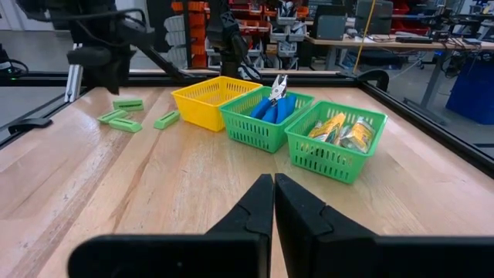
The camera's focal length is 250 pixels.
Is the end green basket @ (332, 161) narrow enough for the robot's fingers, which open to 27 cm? yes
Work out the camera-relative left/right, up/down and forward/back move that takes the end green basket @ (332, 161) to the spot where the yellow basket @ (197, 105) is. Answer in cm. 19.5 to the left, then 8.7 up, then 11.3 forward
